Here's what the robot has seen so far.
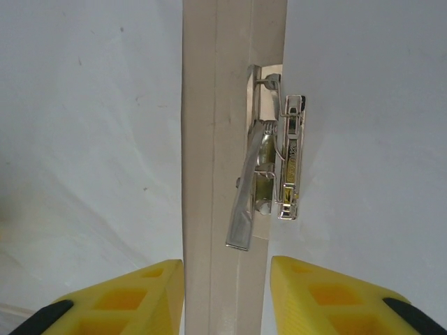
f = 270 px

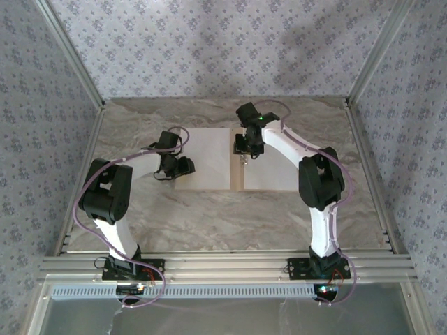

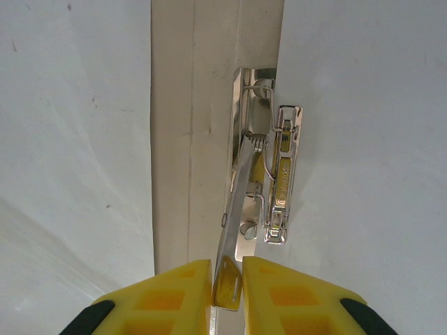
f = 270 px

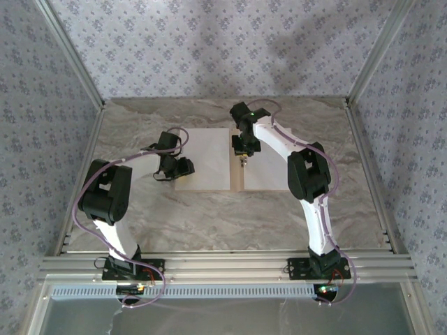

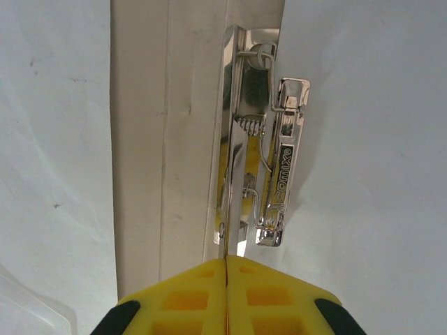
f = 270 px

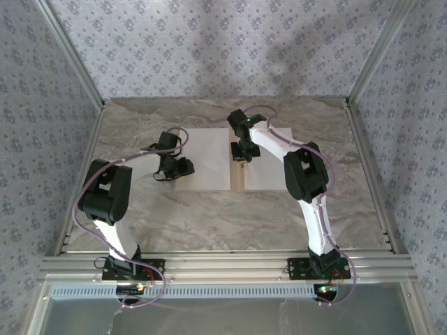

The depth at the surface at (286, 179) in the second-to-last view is 10.4 centimeters.
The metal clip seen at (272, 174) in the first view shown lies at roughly 15.7 centimeters from the camera.
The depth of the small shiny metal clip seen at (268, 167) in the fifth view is 10.3 centimeters.
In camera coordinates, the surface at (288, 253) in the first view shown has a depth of 16.7 centimeters.
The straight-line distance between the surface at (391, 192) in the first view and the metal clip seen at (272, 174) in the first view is 6.4 centimeters.
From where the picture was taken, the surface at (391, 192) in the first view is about 14.7 centimeters away.
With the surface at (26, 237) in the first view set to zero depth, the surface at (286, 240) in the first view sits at -4.8 centimeters.
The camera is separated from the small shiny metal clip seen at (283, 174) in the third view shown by 12.9 centimeters.
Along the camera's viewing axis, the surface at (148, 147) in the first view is 17.3 centimeters out.
